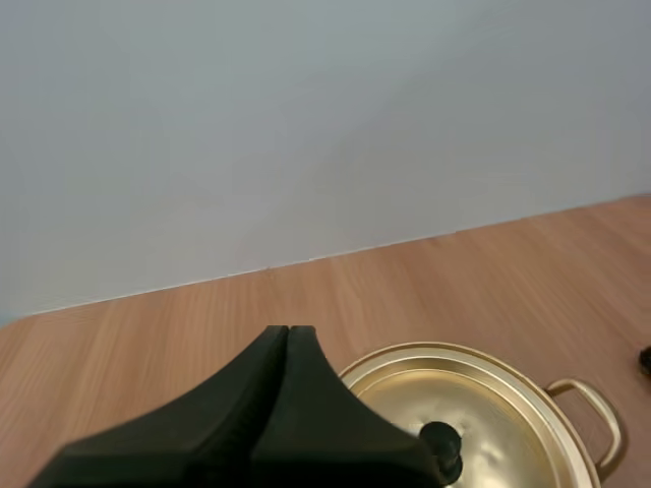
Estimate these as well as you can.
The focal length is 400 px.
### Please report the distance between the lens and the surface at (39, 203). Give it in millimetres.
387 mm

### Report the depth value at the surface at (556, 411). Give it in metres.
0.245 m

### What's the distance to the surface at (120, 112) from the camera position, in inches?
13.6 in

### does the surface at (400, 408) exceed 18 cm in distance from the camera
Yes

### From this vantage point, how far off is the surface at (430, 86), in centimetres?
38.9 cm

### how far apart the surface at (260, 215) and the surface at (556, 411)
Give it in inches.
13.0 in

